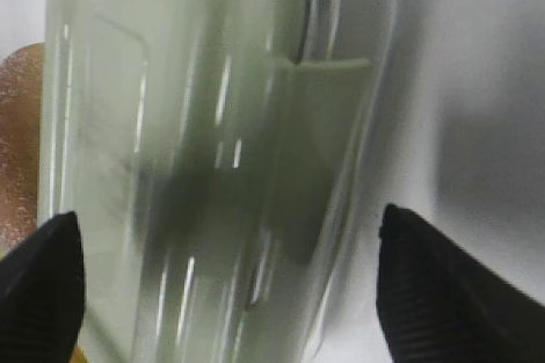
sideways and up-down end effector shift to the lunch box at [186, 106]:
left: 0.009 metres; up: 0.029 metres
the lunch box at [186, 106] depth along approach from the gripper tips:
0.009 metres
